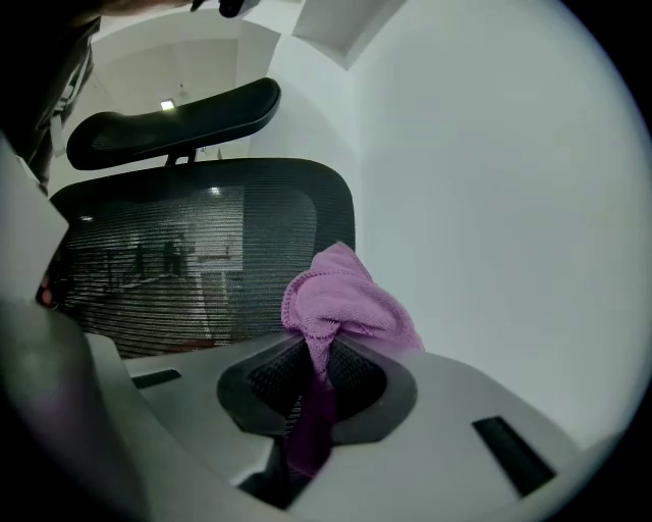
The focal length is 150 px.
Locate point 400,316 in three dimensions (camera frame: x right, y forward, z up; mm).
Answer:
(54, 92, -42)

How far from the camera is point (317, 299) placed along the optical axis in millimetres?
98

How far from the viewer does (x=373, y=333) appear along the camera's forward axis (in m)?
0.090

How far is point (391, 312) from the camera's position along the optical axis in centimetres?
9.5

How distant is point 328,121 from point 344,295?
0.299m

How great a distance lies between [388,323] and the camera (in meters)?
0.091

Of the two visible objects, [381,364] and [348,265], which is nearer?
[381,364]

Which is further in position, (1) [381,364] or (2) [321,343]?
(2) [321,343]

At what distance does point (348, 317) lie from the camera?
0.091m

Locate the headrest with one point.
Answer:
[174,123]

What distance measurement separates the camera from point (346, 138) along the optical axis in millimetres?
233

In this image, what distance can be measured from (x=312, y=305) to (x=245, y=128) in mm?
191

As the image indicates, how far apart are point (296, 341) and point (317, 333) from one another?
0.013 metres

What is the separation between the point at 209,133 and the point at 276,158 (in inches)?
3.34

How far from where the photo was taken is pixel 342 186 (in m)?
0.165

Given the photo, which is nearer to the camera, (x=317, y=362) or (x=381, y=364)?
(x=381, y=364)

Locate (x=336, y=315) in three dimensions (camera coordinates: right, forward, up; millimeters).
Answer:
(10, 91, -38)

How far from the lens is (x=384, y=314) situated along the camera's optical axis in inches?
3.70
